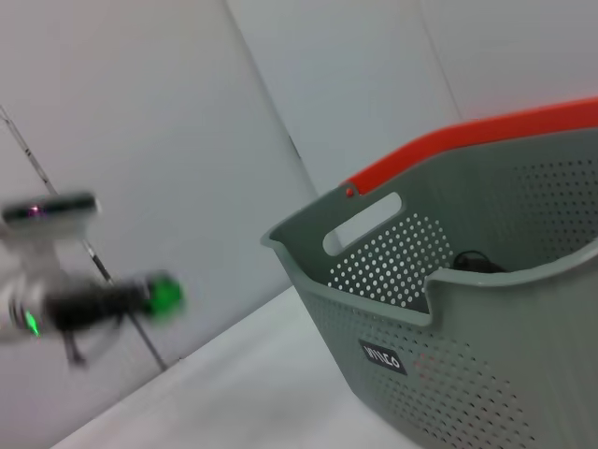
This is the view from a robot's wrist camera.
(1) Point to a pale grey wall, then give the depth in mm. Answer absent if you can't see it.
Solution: 141,112, 879 mm
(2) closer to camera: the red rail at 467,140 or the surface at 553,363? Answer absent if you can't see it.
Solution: The surface at 553,363
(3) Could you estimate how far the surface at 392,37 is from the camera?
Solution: 664 mm
